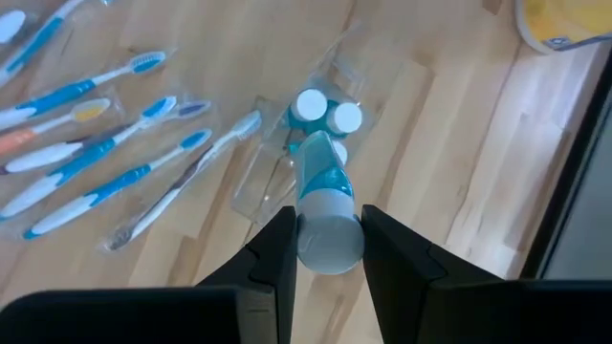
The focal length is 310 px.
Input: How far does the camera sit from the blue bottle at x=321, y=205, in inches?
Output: Around 4.0 in.
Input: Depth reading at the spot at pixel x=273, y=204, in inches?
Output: 12.8 in.
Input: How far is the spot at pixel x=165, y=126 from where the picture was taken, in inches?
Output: 11.5 in, roughly.
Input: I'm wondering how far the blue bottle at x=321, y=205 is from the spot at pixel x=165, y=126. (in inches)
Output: 9.4 in
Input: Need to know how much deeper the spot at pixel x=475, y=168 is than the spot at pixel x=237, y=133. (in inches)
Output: 2.9 in.
